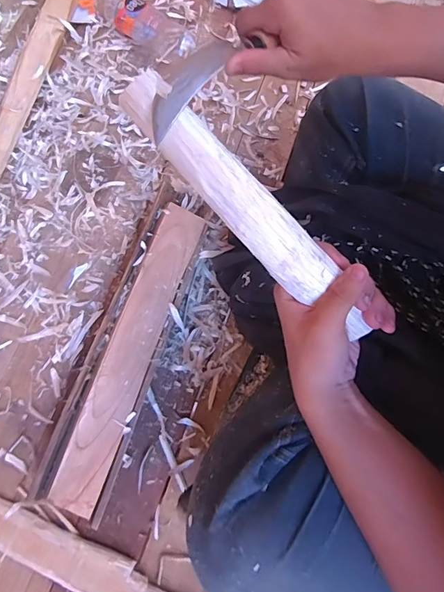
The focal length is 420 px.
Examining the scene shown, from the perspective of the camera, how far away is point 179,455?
58.1 centimetres

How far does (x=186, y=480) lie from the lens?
57.7cm

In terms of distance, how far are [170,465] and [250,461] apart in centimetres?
23.7

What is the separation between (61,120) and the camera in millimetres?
653

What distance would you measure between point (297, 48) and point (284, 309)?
0.205 meters

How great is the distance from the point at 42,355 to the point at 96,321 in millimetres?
84

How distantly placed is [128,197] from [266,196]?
39.4 centimetres

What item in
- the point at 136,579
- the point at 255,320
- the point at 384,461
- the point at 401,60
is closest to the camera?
the point at 401,60

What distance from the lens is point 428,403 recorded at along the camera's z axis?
392 mm

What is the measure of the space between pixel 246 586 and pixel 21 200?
567 millimetres

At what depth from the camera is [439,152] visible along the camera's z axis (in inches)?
17.20

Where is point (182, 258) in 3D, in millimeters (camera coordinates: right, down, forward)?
(-54, -62, 572)

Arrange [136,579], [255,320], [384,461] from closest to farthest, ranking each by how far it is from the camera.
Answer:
[384,461]
[255,320]
[136,579]

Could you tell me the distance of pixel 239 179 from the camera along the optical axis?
0.940 ft

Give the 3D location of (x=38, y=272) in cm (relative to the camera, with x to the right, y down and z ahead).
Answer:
(-27.1, -4.5, 61.4)

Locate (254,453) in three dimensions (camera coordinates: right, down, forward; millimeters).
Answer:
(26, 121, 373)

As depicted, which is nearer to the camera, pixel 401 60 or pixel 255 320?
pixel 401 60

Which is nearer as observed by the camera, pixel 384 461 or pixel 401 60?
pixel 401 60

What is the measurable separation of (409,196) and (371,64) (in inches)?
6.81

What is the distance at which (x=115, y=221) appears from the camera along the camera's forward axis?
62.9cm

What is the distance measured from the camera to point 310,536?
353mm

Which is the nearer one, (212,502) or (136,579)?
(212,502)

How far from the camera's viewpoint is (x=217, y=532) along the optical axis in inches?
13.91
